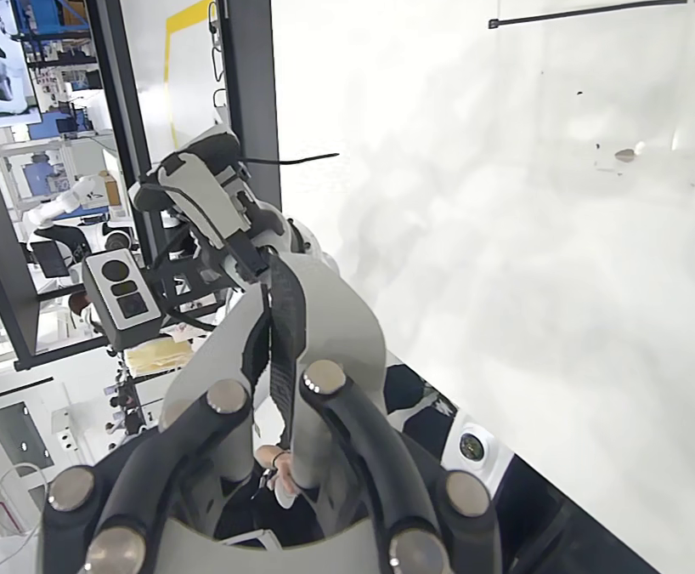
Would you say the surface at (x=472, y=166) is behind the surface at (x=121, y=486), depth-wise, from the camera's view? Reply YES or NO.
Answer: YES
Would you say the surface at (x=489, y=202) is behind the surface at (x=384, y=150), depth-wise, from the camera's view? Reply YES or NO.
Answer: NO
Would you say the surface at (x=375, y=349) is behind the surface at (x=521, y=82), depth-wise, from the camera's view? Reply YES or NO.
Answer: NO
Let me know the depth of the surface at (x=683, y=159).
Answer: roughly 8.5 in
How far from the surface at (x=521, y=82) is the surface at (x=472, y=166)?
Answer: roughly 2.7 in
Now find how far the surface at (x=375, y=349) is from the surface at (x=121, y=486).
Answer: roughly 2.2 in
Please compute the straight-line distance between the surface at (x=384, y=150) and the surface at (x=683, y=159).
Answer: roughly 9.2 in
